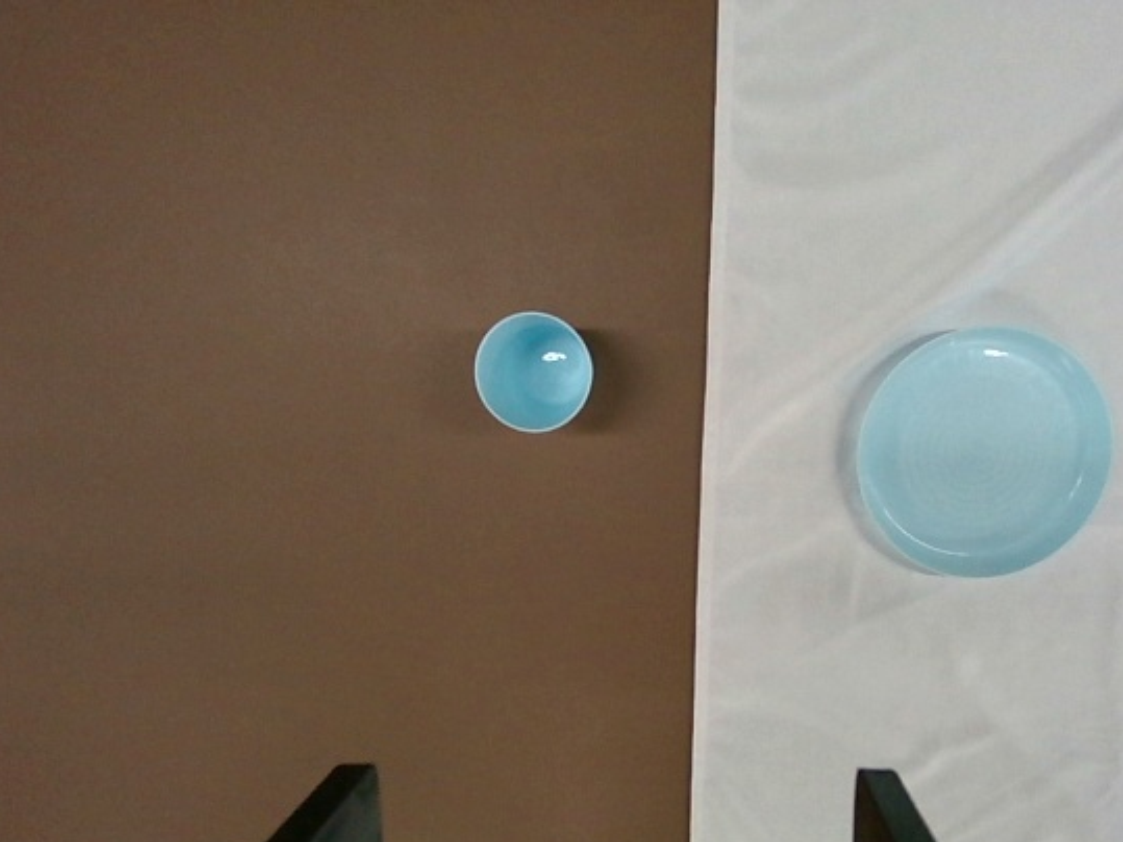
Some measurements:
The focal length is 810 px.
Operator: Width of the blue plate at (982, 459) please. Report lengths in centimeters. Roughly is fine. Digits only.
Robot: 19
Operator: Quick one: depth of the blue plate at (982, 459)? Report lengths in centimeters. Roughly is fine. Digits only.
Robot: 60
